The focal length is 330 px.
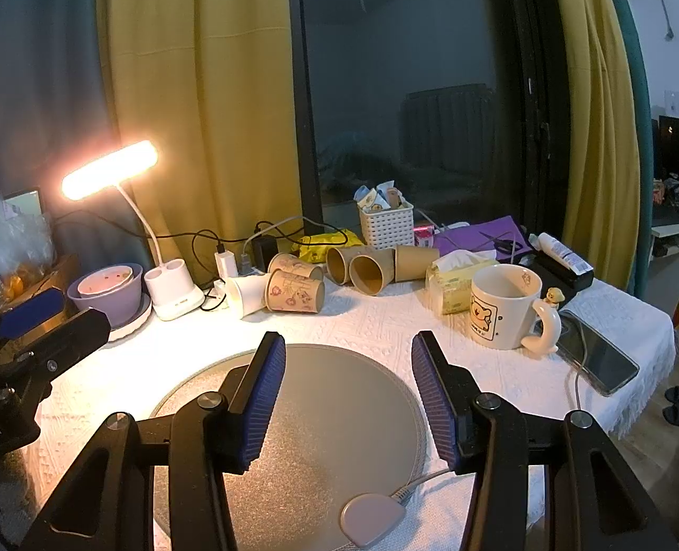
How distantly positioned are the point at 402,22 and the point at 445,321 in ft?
2.843

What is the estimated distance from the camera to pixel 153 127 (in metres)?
0.474

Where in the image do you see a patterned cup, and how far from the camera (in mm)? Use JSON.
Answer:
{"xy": [295, 292], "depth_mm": 513}

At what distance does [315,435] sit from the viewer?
0.308 meters

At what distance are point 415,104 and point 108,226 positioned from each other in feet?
2.900

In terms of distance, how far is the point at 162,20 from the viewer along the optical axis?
0.390m

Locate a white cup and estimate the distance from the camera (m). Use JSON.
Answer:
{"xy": [246, 295], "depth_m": 0.524}

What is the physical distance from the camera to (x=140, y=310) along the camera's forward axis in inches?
20.89

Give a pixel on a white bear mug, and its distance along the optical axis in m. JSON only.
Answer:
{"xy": [505, 305], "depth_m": 0.356}

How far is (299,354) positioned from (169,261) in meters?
0.352

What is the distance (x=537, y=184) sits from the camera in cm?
97.8

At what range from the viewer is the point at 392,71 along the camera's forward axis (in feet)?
2.597

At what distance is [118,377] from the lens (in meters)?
0.391

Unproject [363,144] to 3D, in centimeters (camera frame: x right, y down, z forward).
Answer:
(6.4, -35.6, 83.4)

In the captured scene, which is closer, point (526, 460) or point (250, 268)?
point (526, 460)

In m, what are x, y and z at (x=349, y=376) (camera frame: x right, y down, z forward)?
(0.012, 0.124, 0.387)

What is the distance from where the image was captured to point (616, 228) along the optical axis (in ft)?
2.578

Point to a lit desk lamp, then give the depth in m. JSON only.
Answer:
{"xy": [110, 169], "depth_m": 0.361}

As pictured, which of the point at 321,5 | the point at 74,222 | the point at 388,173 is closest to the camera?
the point at 74,222

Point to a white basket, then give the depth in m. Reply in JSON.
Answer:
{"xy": [386, 223], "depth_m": 0.633}

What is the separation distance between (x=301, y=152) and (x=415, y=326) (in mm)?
429

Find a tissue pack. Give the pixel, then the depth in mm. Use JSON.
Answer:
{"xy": [452, 285], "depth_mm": 465}

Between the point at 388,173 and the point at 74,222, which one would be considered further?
the point at 388,173
